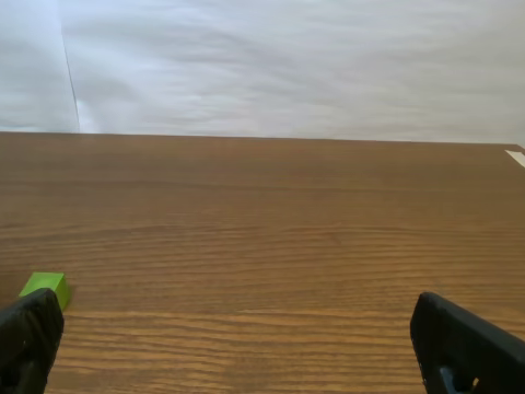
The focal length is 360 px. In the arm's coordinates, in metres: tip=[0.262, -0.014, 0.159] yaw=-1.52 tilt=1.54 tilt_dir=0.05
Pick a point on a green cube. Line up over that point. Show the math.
Green cube: pixel (43, 279)
Going straight down, the gripper lands: below the image
Gap right in the image: about -0.161 m
Gap up in the image: about 0.154 m
Image right, in the arm's axes = (cos(yaw), sin(yaw)) = (cos(-1.52), sin(-1.52)) = (0.051, -0.999)
Image up, in the arm's axes = (-sin(yaw), cos(yaw)) = (0.999, 0.051)
Move = gap right * image right + gap up * image up = -0.161 * (0.051, -0.999) + 0.154 * (0.999, 0.051) = (0.146, 0.169) m
Goal = tip + move = (0.262, -0.014) + (0.146, 0.169) = (0.408, 0.155) m
Distance to move = sqrt(0.146^2 + 0.169^2) = 0.223 m
Lined up already (within 0.02 m)? 0.223 >= 0.02, so no
